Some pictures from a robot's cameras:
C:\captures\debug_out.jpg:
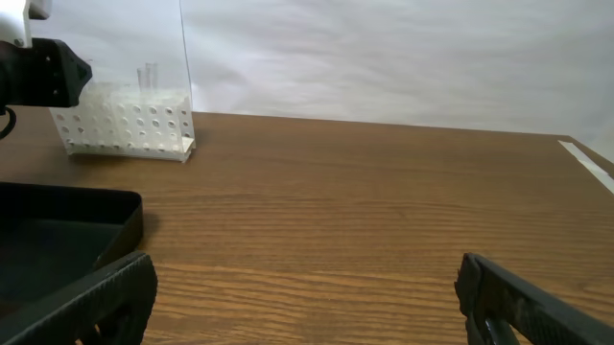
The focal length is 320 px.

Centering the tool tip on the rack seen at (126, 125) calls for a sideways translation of 10.3 in left.
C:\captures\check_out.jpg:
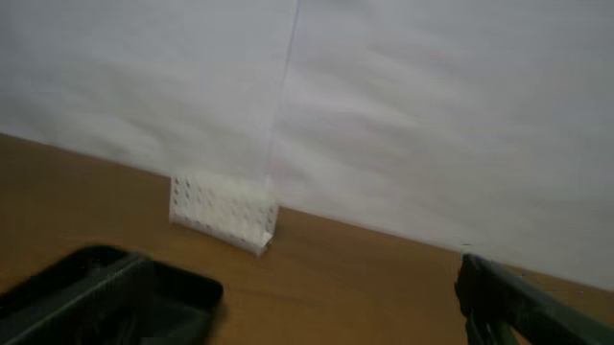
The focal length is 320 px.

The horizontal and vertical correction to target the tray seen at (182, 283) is 5.8 in left and 8.3 in down.
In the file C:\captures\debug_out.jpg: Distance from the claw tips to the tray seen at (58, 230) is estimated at 13.9 in.
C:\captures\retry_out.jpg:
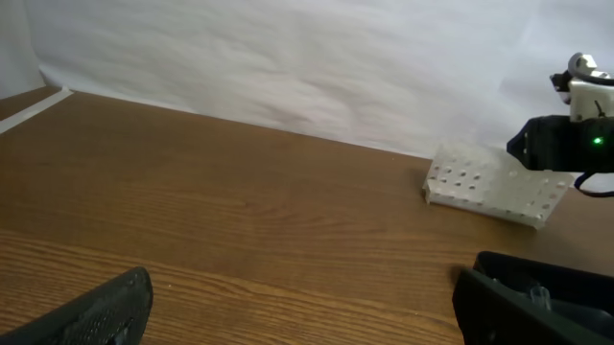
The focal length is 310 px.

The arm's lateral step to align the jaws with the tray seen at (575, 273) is 11.3 in right.
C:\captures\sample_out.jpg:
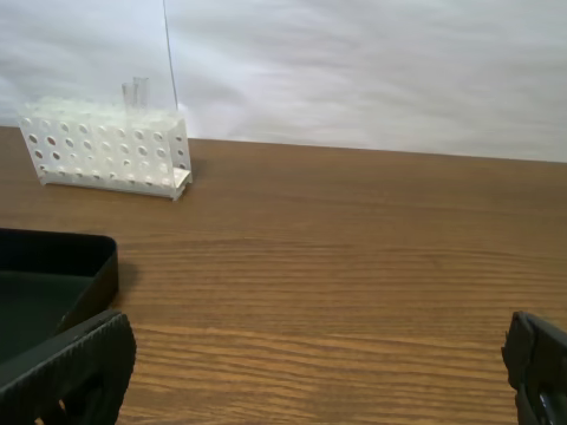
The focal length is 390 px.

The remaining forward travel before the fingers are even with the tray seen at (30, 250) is 7.9 in.
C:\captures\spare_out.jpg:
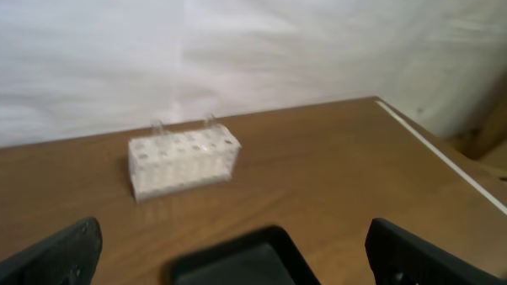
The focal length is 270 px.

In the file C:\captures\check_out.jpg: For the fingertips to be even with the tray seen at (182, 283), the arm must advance 7.4 in.
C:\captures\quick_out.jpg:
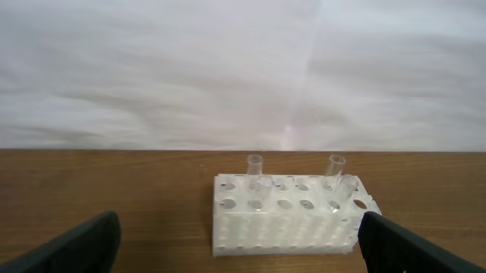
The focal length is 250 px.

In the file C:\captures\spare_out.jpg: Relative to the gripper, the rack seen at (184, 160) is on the left.
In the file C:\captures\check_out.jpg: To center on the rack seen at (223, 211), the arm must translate left.
